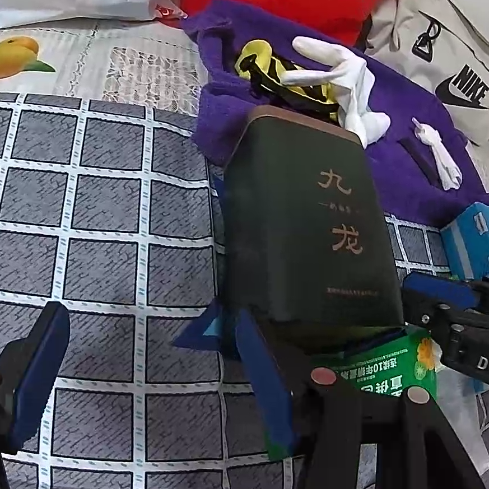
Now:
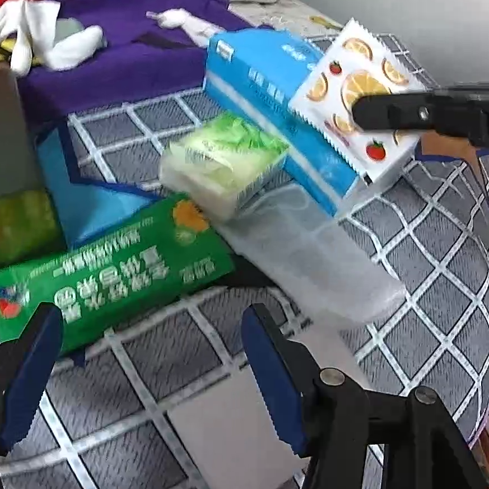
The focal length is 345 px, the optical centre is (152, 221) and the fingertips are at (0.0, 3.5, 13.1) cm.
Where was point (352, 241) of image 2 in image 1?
[477, 411]
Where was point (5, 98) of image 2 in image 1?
[368, 187]
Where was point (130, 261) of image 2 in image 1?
[383, 383]
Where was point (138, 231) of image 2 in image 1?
[396, 359]
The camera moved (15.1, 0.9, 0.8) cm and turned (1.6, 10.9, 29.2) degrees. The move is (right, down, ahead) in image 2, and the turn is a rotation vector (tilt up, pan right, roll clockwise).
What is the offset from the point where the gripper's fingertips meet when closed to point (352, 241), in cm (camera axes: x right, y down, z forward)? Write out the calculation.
Match in image 1: (477, 411)
Lens distortion: too large to triangulate
Estimated depth ≈ 19.1 cm
Right of the camera ≈ 12.6 cm
Down from the camera ≈ 1.3 cm
From the fingertips = (right, down, depth) − fingertips = (12.6, 1.3, 19.1) − (0.0, 3.5, 13.1) = (12.6, -2.2, 6.0) cm
Between the fingers? no
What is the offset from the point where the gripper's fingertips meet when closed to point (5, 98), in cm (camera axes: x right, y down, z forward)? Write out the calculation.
Match in image 1: (368, 187)
Lens distortion: too large to triangulate
Estimated depth ≈ 17.0 cm
Right of the camera ≈ -8.1 cm
Down from the camera ≈ -6.8 cm
From the fingertips = (right, down, depth) − fingertips = (-8.1, -6.8, 17.0) − (0.0, 3.5, 13.1) = (-8.1, -10.3, 3.9) cm
Between the fingers? no
